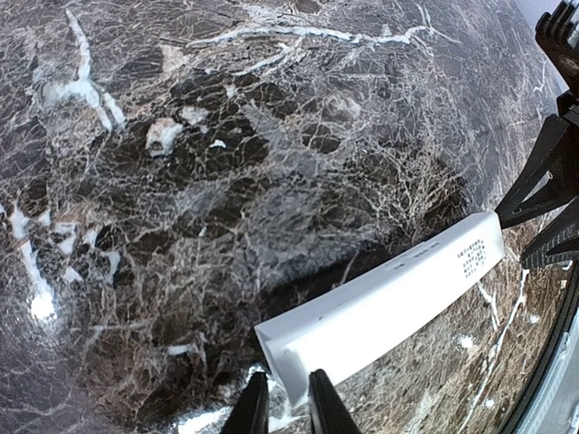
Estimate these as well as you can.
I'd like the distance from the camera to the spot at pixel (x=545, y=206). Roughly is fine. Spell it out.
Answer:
One hundred fifty-five millimetres
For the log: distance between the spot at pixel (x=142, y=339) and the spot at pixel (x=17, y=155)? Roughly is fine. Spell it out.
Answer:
Eighty-six millimetres
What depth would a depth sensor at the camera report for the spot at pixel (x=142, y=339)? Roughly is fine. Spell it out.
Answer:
One hundred one millimetres
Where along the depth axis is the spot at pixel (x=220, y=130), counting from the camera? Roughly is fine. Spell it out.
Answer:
One hundred twenty-one millimetres
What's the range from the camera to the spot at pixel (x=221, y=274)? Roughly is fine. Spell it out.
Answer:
One hundred fifteen millimetres
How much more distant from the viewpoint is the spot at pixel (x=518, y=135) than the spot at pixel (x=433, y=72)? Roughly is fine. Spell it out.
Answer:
Fifty millimetres
